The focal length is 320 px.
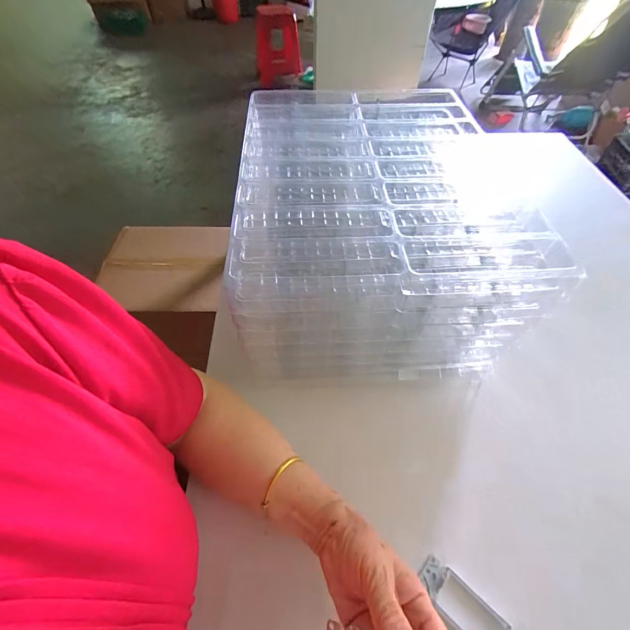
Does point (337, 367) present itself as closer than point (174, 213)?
Yes

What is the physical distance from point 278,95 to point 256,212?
26.8 cm

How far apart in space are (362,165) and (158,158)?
2.090m

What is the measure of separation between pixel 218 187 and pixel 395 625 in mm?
2041

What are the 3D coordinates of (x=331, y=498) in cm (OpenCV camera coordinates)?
(1.7, 19.3, 33.8)

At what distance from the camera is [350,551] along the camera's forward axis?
288 millimetres

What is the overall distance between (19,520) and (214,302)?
0.760 meters

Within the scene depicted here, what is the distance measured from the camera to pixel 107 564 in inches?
7.63

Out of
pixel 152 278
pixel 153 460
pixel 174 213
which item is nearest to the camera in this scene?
pixel 153 460

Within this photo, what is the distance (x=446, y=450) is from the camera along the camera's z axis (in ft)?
1.373

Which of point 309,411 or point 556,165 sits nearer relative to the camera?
point 309,411

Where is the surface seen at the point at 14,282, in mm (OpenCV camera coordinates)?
(-187, -20, 201)

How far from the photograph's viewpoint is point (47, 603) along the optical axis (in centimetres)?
16.7

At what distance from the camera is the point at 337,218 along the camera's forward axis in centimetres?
39.1

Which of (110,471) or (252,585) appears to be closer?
(110,471)

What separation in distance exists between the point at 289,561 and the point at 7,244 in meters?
0.394

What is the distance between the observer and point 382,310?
13.30 inches

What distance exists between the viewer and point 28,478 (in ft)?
0.581

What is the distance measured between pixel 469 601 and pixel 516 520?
0.344ft

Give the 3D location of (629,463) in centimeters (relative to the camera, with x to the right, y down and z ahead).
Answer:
(39.4, 18.6, 40.5)

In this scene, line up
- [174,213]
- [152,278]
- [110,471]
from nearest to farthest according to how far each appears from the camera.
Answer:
1. [110,471]
2. [152,278]
3. [174,213]

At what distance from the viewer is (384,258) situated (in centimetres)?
35.0

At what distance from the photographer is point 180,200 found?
1846mm
